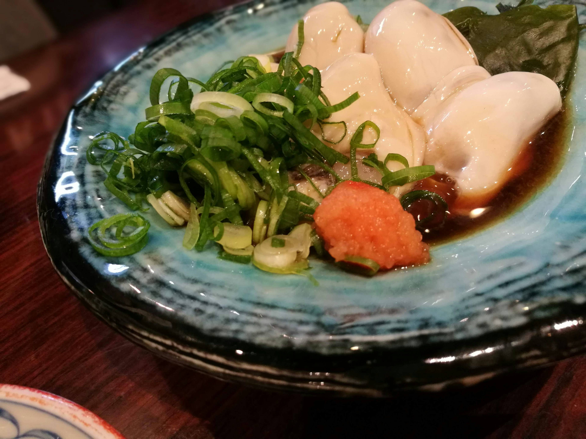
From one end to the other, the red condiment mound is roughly 1.3 inches.
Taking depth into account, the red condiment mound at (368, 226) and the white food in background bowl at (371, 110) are 2.2 inches apart.
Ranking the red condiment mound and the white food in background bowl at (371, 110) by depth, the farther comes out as the white food in background bowl.
